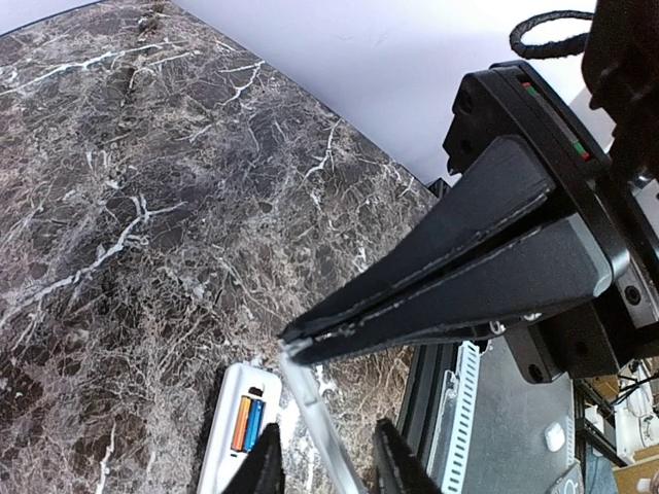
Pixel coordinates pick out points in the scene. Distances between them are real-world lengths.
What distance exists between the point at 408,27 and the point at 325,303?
0.610m

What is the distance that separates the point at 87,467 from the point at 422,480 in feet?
0.805

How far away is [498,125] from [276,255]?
30.1cm

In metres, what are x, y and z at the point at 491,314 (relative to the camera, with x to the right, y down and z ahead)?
(0.039, 0.015, 0.073)

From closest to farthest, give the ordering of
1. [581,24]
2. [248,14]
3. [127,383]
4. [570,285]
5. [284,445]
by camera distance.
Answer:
[570,285]
[127,383]
[284,445]
[581,24]
[248,14]

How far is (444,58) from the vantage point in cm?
53.7

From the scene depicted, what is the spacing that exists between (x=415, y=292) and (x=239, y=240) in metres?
0.292

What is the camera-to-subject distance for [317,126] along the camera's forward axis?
538mm

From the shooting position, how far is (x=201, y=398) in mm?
255

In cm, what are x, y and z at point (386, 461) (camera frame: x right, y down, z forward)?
(1.6, 5.1, 7.3)

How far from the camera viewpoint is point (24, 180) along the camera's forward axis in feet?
0.805

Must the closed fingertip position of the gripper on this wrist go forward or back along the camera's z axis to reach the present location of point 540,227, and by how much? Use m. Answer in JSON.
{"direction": "back", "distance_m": 0.020}

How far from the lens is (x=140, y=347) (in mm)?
248

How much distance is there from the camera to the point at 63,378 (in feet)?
0.659

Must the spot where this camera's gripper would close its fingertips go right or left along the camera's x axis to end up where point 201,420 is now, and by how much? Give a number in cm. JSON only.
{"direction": "left", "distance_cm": 9.7}

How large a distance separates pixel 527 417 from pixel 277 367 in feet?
1.464

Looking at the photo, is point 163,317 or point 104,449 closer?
point 104,449

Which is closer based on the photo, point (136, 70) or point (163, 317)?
point (163, 317)

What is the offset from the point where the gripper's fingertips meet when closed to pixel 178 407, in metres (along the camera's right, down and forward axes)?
(-0.113, 0.070, 0.149)

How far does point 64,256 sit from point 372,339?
281 millimetres

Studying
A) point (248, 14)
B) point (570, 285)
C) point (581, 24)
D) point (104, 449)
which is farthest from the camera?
point (248, 14)

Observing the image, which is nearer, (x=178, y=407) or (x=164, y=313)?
(x=178, y=407)

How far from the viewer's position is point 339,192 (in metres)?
0.481

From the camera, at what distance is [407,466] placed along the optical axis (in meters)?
0.068

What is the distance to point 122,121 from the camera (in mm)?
340

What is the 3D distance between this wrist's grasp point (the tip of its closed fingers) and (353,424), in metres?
0.252

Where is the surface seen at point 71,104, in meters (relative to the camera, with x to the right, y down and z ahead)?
(-0.285, -0.164, 0.310)
